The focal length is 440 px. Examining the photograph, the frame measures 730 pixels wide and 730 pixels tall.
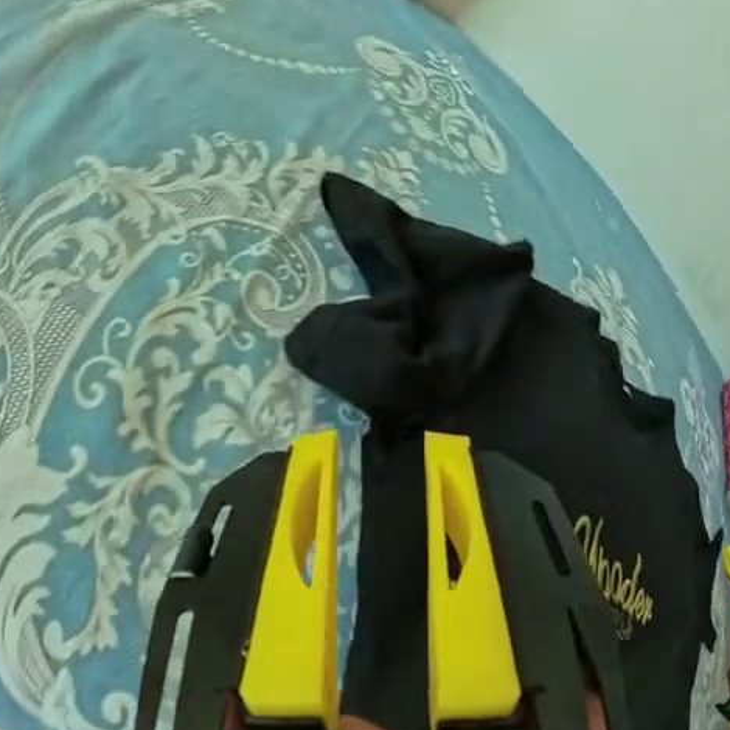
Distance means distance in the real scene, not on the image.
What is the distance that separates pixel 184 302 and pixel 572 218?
566 mm

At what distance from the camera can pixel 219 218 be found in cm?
25.9

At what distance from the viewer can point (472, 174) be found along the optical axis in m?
0.46

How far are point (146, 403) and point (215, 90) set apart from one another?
0.838ft

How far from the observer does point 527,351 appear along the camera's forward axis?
1.187ft

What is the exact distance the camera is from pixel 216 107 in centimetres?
29.4

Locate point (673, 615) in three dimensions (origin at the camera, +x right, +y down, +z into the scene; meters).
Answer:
(0.392, 0.296, 0.400)

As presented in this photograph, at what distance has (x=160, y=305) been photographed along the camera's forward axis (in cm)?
21.7

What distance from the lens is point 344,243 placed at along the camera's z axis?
0.29 metres

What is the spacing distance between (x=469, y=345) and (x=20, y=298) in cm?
26.5

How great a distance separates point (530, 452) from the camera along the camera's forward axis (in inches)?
12.91

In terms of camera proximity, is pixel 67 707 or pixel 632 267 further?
pixel 632 267

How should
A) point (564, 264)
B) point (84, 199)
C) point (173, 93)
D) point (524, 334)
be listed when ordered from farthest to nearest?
point (564, 264) > point (524, 334) > point (173, 93) > point (84, 199)

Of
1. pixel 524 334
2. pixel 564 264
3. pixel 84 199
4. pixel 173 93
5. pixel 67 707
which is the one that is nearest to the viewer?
pixel 67 707

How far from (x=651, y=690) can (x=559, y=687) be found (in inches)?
19.98

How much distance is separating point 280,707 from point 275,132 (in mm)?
356

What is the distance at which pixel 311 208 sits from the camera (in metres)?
0.30

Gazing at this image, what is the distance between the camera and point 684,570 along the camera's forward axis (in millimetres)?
449

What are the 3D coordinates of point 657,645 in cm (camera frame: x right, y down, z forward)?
(34.4, 30.8, 36.2)

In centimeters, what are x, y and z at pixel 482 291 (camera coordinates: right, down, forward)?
(8.6, -5.7, 32.0)

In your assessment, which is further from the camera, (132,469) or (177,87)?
(177,87)

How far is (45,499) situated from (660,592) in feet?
1.93
